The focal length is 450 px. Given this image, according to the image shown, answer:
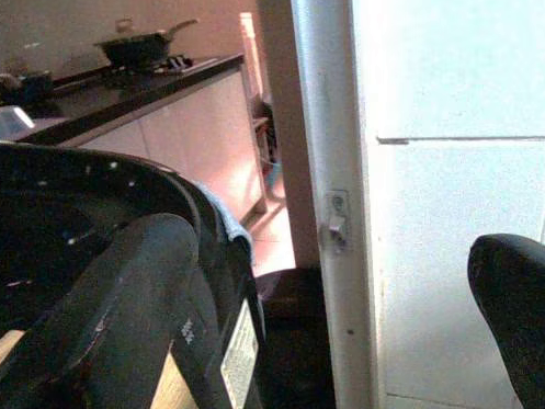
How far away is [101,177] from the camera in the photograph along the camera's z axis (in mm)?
295

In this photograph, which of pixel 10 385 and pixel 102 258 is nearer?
pixel 10 385

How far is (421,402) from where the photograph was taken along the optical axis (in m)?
0.421

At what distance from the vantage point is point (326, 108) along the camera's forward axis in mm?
306

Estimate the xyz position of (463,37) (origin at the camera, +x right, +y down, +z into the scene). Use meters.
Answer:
(0.117, -0.102, 0.267)

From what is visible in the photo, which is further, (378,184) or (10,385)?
(378,184)

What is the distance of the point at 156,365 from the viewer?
8.1cm

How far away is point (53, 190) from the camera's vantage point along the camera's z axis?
0.992 feet

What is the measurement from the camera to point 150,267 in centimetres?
8.0

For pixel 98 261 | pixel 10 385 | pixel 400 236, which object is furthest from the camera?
pixel 400 236

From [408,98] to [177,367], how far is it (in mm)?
218

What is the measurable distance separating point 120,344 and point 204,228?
0.663 feet

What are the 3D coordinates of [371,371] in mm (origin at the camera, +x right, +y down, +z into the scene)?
(94, 159, 415)

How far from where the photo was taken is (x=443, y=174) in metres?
0.310

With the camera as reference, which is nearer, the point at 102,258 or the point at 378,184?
the point at 102,258

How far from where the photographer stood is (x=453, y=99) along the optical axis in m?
0.285

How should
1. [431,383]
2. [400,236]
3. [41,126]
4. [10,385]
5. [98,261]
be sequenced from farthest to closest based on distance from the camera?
[41,126] → [431,383] → [400,236] → [98,261] → [10,385]

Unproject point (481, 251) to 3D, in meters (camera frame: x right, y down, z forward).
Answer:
(0.045, 0.010, 0.093)

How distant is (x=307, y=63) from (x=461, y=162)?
126mm

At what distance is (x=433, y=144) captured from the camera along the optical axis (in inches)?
11.92

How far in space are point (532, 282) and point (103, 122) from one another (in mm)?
1054

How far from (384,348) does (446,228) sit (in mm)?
140
